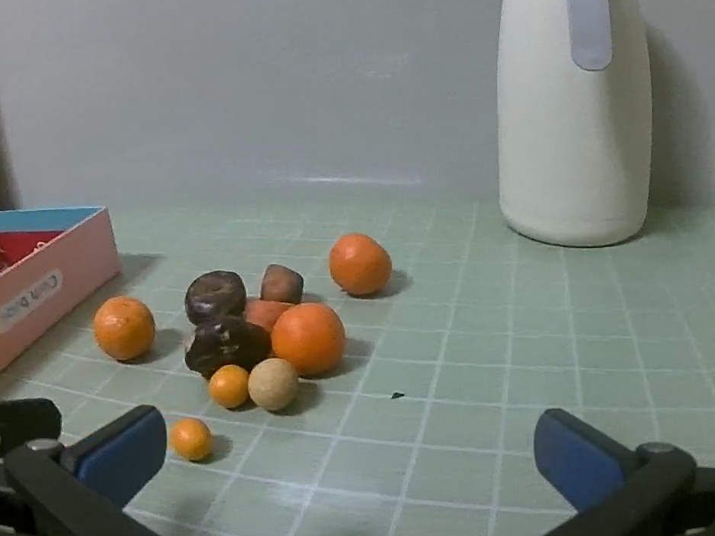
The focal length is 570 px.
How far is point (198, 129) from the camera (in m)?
0.627
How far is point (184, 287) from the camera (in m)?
0.417
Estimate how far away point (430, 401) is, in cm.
26.9
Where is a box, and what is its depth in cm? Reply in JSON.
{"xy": [24, 291], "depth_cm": 34.1}
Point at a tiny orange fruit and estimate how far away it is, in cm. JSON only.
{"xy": [359, 264], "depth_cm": 36.0}
